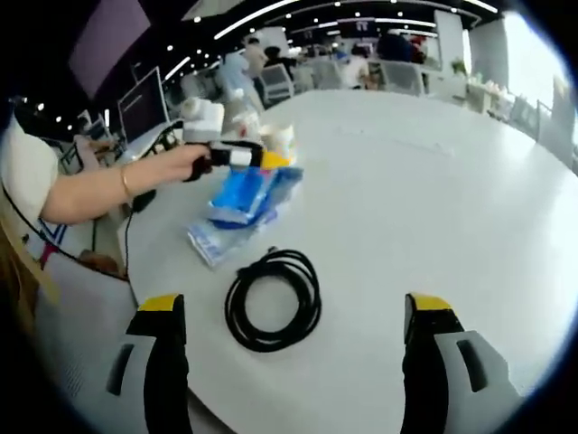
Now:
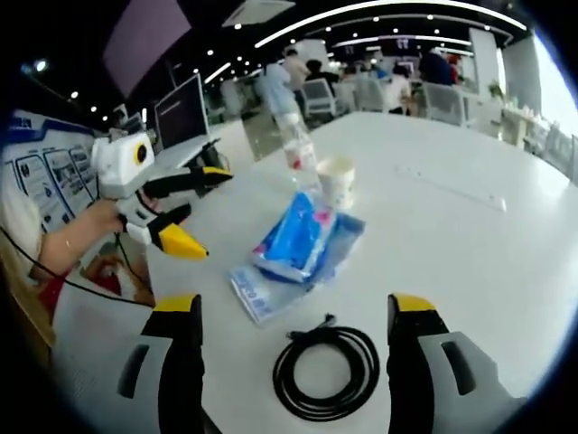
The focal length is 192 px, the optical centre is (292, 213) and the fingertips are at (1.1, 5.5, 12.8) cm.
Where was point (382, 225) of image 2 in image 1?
[324, 175]
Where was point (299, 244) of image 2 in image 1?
[244, 195]
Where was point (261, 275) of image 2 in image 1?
[214, 226]
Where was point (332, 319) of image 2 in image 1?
[274, 249]
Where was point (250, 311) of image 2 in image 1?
[205, 256]
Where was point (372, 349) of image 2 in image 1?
[311, 269]
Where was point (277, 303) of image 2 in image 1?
[227, 246]
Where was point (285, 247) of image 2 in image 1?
[232, 197]
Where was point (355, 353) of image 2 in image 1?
[297, 277]
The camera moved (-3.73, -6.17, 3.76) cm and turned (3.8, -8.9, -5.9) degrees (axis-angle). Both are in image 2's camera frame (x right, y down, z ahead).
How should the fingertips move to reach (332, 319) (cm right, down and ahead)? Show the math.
In image 1: (274, 249)
Lens distortion: too large to triangulate
Estimated depth ≈ 19.1 cm
Right of the camera ≈ 4.5 cm
Down from the camera ≈ 12.1 cm
From the fingertips = (right, down, depth) - fingertips = (4.5, 12.1, 19.1) - (1.1, 5.5, 12.8) = (3.4, 6.6, 6.3) cm
Between the fingers? no
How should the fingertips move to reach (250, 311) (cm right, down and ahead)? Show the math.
In image 1: (205, 256)
Lens distortion: too large to triangulate
Estimated depth ≈ 22.3 cm
Right of the camera ≈ -5.5 cm
Down from the camera ≈ 12.8 cm
From the fingertips = (right, down, depth) - fingertips = (-5.5, 12.8, 22.3) - (1.1, 5.5, 12.8) = (-6.6, 7.3, 9.5) cm
Between the fingers? no
